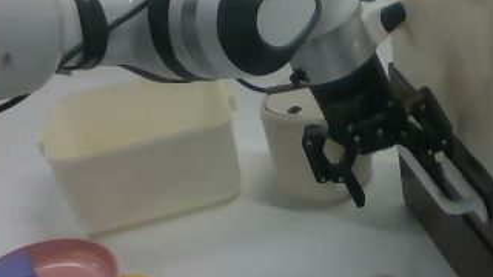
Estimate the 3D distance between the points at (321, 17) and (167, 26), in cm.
13.8
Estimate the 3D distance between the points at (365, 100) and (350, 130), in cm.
5.6
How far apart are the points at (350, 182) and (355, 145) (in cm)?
5.5
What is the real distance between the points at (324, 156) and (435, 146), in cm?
11.8
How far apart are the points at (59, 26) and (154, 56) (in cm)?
18.8
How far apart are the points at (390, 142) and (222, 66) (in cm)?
22.8
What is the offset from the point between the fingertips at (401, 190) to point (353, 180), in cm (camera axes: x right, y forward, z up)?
-5.1, -0.1, 1.0
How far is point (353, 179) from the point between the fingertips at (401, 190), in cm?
5.2
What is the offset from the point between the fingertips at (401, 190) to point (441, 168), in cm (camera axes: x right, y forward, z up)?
4.0, -2.9, 2.3
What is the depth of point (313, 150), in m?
0.959
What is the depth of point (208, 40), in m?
0.767
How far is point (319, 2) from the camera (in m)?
0.833
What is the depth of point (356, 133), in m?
0.939
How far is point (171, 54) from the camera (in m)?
0.808
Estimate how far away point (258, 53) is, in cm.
77.1
